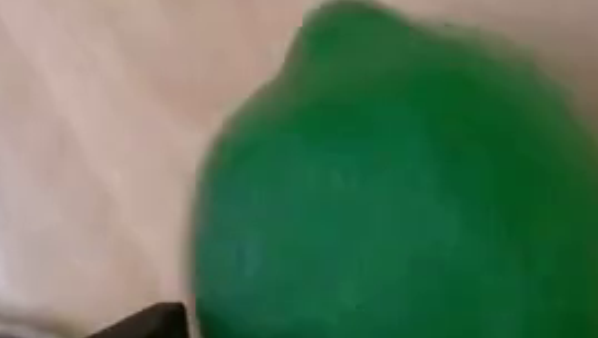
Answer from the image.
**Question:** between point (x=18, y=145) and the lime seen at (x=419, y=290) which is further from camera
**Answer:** Point (x=18, y=145).

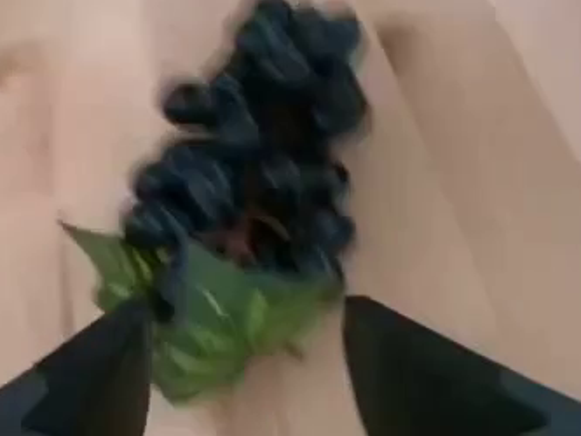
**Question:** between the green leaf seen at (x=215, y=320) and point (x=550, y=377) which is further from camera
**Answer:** Point (x=550, y=377).

